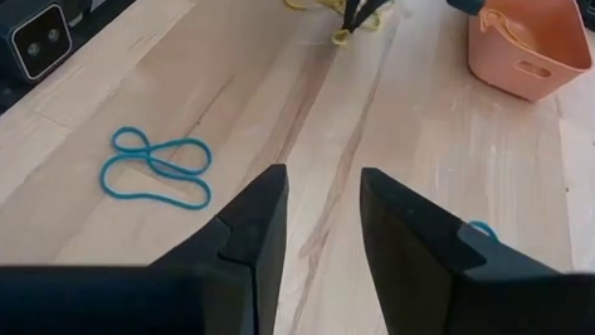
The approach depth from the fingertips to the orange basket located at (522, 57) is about 274 millimetres.
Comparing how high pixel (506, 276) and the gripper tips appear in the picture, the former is lower.
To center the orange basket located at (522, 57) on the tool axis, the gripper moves 206 millimetres right and 27 millimetres down.
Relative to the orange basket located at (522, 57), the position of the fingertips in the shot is lower.
